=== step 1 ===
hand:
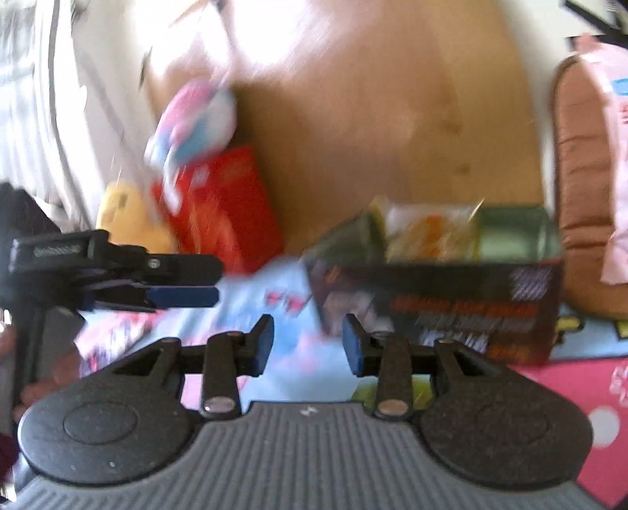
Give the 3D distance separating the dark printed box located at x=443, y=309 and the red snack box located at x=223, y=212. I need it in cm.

33.5

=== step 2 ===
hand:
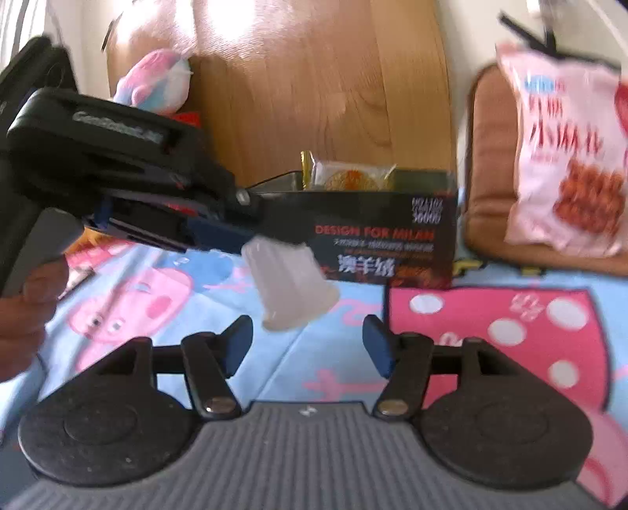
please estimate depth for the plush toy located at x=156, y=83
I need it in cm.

35.0

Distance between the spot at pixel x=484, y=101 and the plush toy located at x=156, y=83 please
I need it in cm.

46.7

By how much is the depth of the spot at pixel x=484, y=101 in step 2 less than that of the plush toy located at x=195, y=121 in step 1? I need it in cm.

8.2

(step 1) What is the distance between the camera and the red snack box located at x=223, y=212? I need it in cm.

41.1

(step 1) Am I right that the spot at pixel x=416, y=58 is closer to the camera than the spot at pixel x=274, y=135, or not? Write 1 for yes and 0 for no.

1

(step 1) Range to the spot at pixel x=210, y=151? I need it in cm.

40.1

